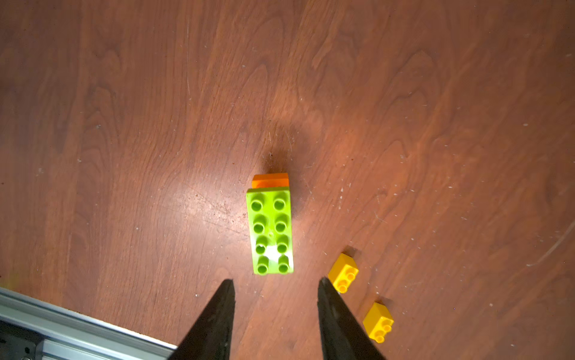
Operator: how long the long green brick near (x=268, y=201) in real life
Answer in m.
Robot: 0.063 metres
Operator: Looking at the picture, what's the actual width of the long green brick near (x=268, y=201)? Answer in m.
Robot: 0.031 metres
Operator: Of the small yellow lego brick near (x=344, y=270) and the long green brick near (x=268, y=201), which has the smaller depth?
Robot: the long green brick
